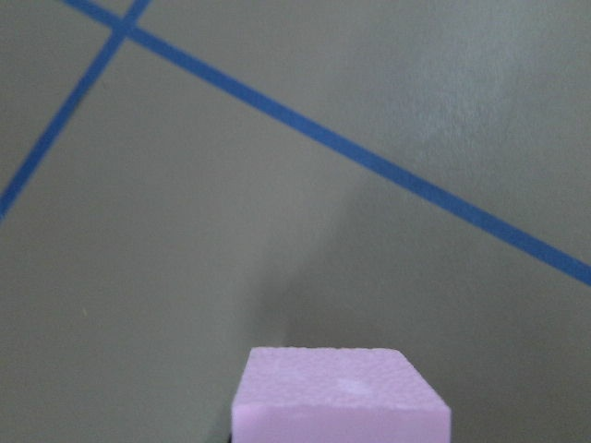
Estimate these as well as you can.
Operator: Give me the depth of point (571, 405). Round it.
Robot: About 9 in from the camera.
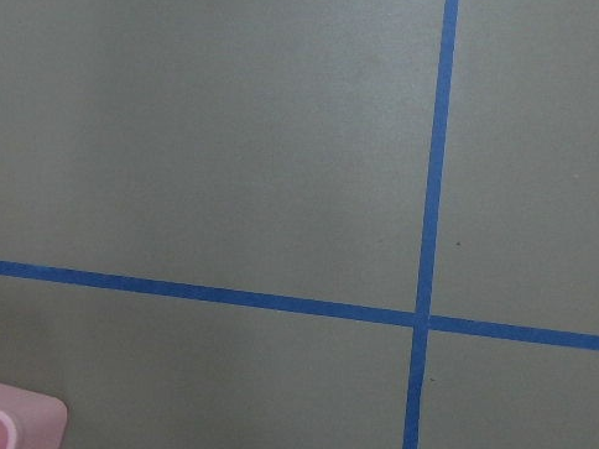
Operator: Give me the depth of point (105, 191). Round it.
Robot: About 16 in from the camera.
